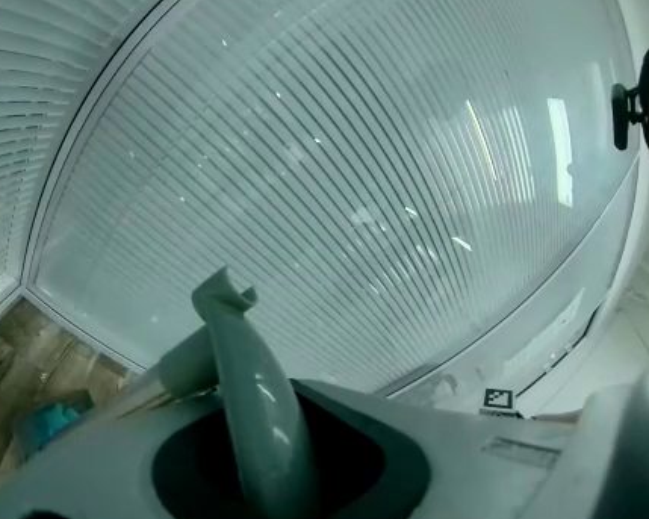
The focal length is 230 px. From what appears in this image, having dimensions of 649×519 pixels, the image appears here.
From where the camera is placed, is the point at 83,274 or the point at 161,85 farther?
the point at 83,274

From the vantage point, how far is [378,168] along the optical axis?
45.5cm

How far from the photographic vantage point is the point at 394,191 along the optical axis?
48.8cm

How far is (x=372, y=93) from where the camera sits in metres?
0.38

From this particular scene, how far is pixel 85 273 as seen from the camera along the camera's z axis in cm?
36.8

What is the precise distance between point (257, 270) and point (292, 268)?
79mm

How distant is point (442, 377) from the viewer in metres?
0.97

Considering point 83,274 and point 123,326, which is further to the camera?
point 123,326

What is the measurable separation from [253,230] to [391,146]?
12.79 inches

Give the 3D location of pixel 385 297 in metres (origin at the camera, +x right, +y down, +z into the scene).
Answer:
(0.168, 0.102, 0.630)

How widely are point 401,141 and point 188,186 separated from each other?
42.6cm

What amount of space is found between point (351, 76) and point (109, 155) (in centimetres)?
46.8

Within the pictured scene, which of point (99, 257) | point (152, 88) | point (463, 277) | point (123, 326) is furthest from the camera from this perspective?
point (463, 277)

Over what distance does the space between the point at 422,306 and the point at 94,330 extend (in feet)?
3.28

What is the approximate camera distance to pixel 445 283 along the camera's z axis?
0.67 meters

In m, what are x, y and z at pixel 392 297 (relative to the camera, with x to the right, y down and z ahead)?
(0.191, 0.103, 0.638)

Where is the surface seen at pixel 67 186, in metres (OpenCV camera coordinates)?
(-0.514, -0.167, 0.276)

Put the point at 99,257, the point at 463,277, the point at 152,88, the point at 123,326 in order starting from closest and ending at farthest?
the point at 152,88
the point at 99,257
the point at 123,326
the point at 463,277

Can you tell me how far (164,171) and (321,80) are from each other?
0.33m

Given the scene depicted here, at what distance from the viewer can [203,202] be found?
1.280ft

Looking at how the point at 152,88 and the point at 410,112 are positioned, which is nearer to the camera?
the point at 152,88

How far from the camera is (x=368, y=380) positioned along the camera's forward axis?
2.771 feet

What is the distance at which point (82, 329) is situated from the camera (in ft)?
1.33
